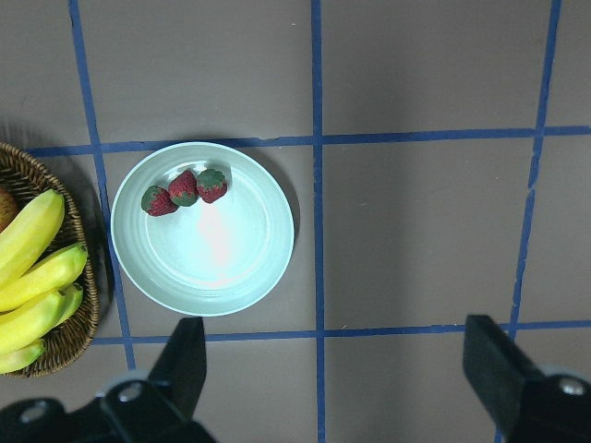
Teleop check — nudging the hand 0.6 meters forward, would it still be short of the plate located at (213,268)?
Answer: No
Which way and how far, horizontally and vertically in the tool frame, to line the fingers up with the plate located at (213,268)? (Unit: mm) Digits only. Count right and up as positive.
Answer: [-122, -86]
